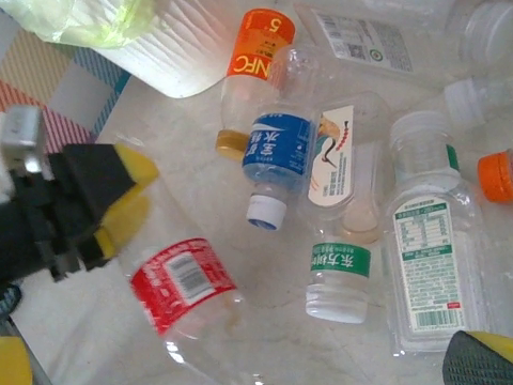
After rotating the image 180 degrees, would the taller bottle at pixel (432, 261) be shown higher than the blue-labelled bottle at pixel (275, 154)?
yes
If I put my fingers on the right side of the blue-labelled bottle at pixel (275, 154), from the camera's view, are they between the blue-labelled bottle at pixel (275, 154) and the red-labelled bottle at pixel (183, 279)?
no
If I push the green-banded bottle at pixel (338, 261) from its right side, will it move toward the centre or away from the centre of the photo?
toward the centre
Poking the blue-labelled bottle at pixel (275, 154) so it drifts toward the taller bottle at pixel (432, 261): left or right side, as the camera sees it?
left
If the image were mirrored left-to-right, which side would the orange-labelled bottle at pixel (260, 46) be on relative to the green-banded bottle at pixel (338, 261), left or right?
right
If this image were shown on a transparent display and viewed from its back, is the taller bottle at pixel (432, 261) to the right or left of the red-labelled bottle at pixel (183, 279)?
left
